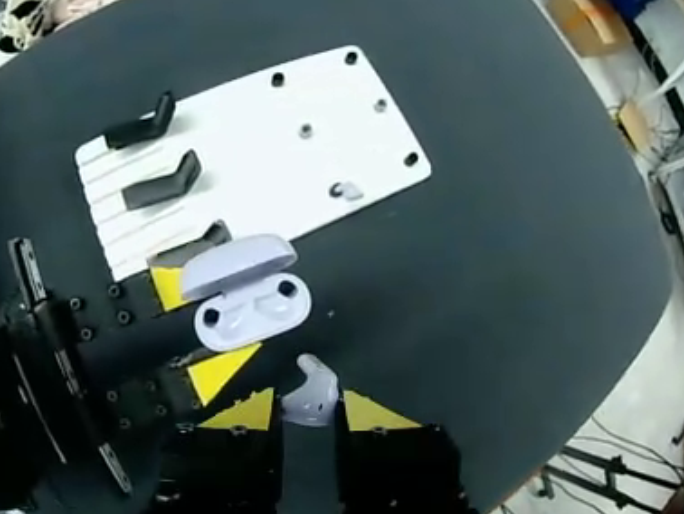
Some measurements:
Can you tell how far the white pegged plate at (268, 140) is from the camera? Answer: Estimated at 0.319 m.
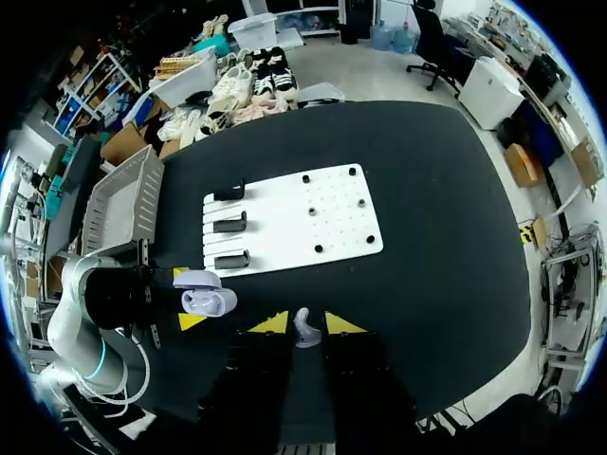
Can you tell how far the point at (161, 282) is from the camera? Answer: Estimated at 0.165 m.
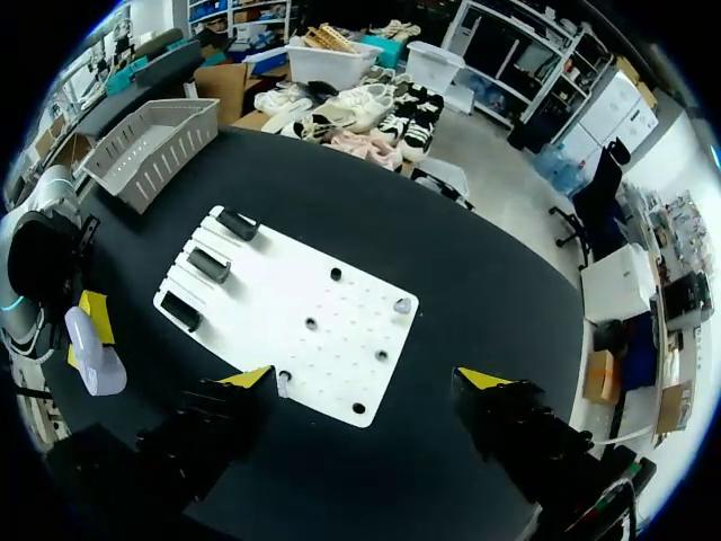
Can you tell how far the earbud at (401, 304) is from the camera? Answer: Estimated at 0.233 m.
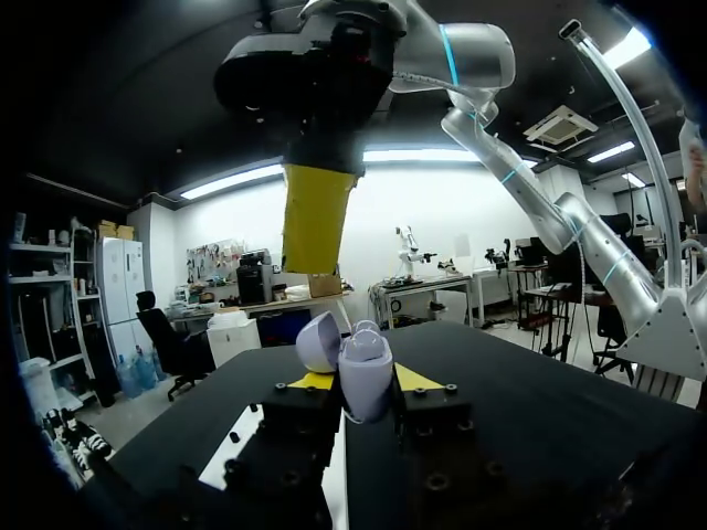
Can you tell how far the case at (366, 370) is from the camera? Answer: Estimated at 0.088 m.
